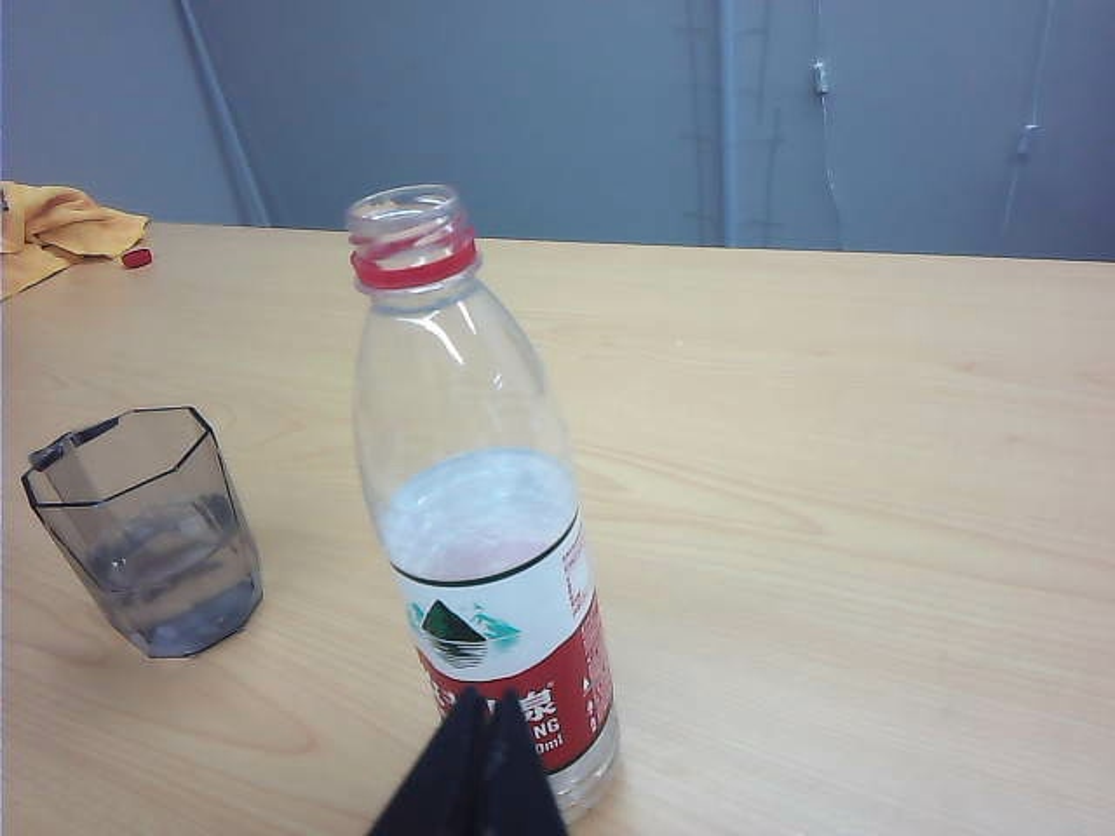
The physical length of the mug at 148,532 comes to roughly 0.12 metres.
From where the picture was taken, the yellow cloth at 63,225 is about 0.99 metres away.
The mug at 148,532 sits 0.35 metres from the camera.
